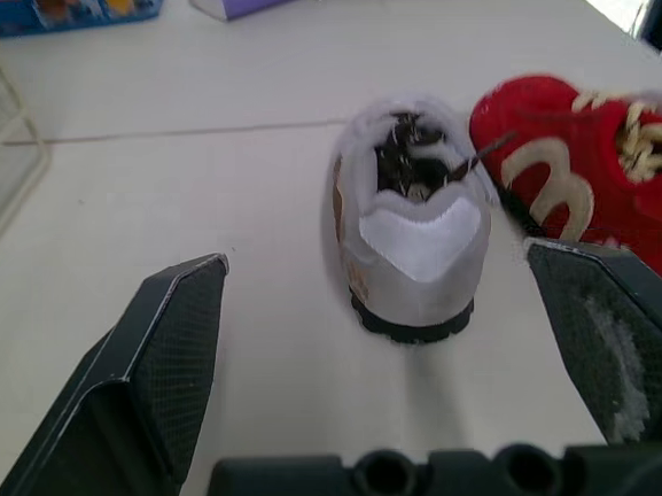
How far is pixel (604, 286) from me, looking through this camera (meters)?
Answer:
It's 0.075 m away.
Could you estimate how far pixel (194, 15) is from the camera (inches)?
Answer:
Approximately 18.7 in.
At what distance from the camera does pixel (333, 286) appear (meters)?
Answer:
It's about 0.201 m away.
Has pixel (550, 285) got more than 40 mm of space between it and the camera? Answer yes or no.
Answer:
yes
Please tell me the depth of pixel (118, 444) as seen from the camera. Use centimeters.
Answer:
Its depth is about 6.2 cm.
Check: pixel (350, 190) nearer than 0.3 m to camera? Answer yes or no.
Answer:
yes
